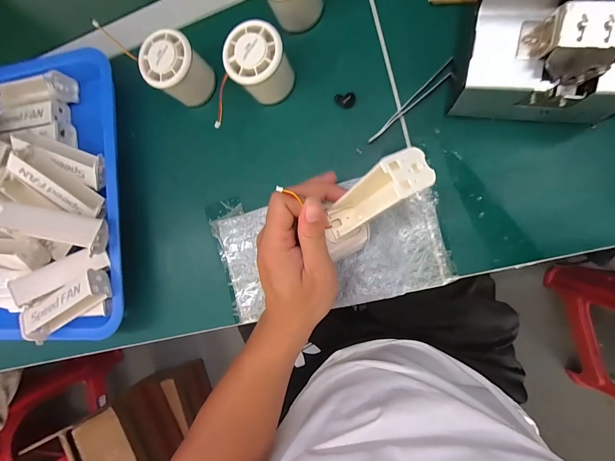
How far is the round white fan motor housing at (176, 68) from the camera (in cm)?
35.0
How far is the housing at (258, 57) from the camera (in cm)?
32.7
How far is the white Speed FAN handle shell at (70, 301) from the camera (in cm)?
37.0
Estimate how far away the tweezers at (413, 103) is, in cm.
32.0
